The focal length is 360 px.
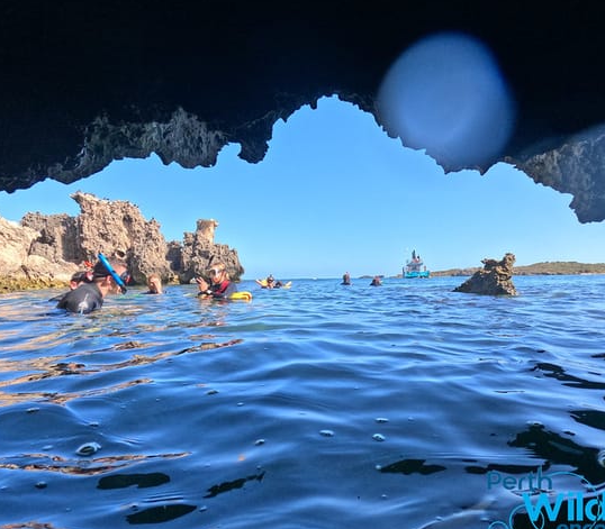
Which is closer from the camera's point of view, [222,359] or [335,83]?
[222,359]

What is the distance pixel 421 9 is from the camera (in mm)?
4667

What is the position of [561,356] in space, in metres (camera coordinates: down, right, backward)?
(1.21, 3.41, -4.66)

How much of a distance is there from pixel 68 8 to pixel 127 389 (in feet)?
15.7

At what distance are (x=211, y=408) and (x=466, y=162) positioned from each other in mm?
7363

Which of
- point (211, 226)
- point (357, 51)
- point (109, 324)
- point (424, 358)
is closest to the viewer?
point (424, 358)

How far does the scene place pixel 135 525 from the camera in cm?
171

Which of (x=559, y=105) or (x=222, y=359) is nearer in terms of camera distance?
(x=222, y=359)

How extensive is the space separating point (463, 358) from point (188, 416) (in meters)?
3.39

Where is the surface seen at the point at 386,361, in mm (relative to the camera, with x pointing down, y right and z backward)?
(1213, 1064, -4566)

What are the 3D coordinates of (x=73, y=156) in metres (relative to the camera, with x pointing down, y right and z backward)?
(-2.12, -4.45, -7.24)

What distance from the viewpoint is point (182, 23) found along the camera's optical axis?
16.8ft

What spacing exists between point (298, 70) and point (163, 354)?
5.18 metres

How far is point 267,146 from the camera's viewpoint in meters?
8.45

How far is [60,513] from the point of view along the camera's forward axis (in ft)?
5.97

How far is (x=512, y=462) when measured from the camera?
2.11 meters

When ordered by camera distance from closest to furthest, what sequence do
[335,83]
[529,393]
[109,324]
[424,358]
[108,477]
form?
[108,477]
[529,393]
[424,358]
[335,83]
[109,324]

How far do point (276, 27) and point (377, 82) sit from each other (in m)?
2.16

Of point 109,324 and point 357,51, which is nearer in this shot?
point 357,51

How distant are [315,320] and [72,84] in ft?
20.4

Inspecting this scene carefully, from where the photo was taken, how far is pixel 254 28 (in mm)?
5285

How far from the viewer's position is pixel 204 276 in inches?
1805

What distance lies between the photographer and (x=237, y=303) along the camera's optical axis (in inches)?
548
